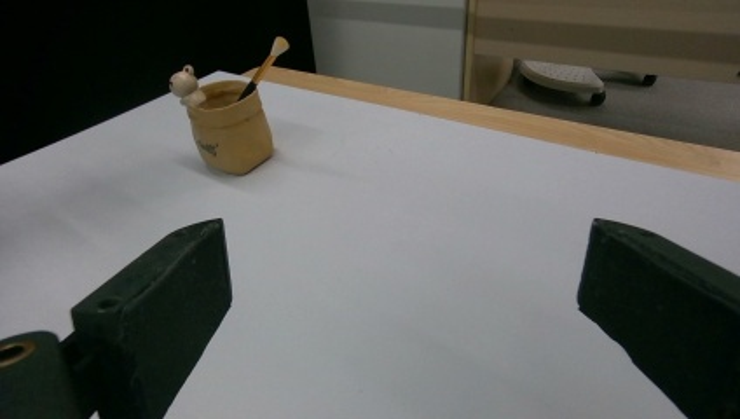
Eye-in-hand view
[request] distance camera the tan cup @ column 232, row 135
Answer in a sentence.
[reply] It's roughly 376 mm from the lens.
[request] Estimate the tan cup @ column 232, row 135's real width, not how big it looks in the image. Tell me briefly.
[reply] Just about 75 mm.
